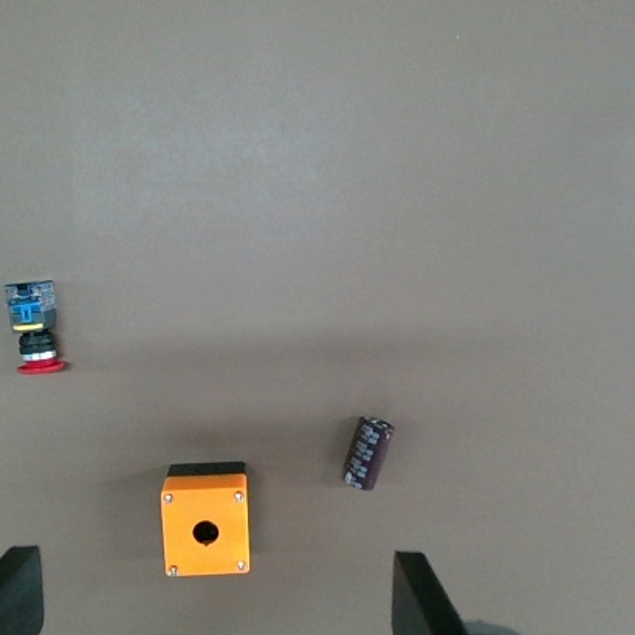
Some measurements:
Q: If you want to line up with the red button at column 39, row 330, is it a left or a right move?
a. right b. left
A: b. left
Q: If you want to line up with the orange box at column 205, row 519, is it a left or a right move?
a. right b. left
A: b. left
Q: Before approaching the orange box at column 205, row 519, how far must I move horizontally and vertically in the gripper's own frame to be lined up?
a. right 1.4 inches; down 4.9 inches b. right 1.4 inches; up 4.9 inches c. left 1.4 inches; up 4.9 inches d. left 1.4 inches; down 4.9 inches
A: d. left 1.4 inches; down 4.9 inches
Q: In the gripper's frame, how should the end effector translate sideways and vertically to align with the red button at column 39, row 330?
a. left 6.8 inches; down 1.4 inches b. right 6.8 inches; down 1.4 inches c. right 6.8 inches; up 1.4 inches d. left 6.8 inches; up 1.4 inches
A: d. left 6.8 inches; up 1.4 inches
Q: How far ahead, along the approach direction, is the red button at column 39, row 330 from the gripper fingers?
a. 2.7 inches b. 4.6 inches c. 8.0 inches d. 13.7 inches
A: d. 13.7 inches
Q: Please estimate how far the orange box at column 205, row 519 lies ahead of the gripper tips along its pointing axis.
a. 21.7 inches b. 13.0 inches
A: b. 13.0 inches
